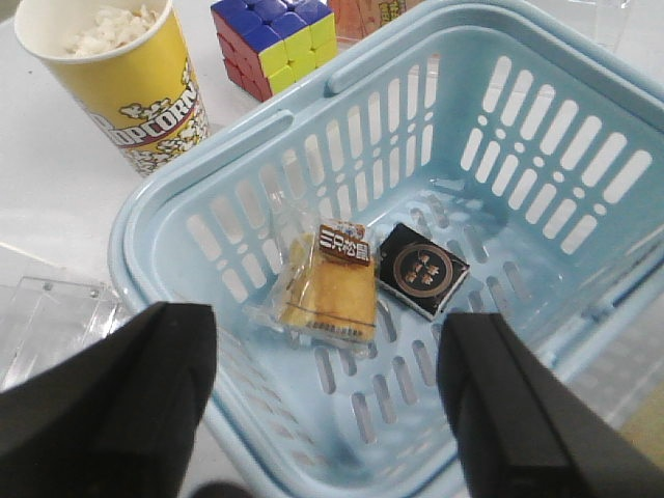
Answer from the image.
Query: How far does the point at (x=571, y=320) lie from the point of view of this shot?
(a) 0.26 meters
(b) 0.18 meters
Result: a
Query: How far does the point at (x=409, y=477) lie from the point of view of this shot?
(a) 0.10 meters
(b) 1.01 meters
(c) 0.22 meters
(d) 0.47 meters
Result: c
Query: How far does the point at (x=481, y=238) lie from the point of view of this shot?
(a) 0.79 meters
(b) 0.16 meters
(c) 0.46 meters
(d) 0.27 meters
Result: c
Query: How far does the point at (x=38, y=103) lie from the point of view of this shot?
(a) 0.59 meters
(b) 0.28 meters
Result: a
Query: How far does the point at (x=520, y=440) lie from the point of view of this shot?
(a) 0.73 meters
(b) 0.16 meters
(c) 0.34 meters
(d) 0.07 meters
Result: d
